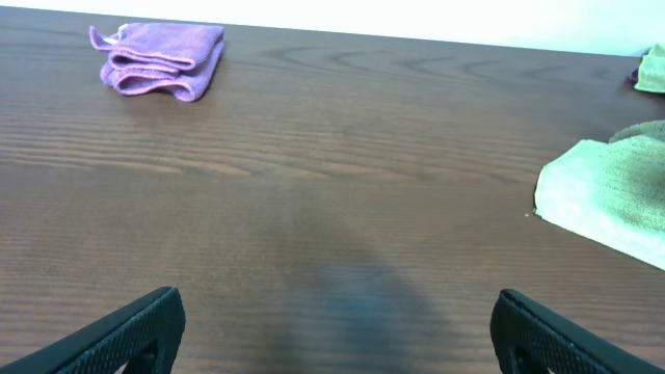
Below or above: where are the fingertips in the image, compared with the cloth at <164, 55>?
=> The fingertips appear below the cloth at <164, 55> in the image.
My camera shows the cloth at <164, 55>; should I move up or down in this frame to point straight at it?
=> In the wrist camera frame, the gripper points at the cloth at <164, 55> by going up.
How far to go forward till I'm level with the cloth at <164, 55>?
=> Moving straight along its axis, the tool tip reaches the level of the cloth at <164, 55> after 32.0 centimeters.
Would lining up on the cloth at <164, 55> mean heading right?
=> No.
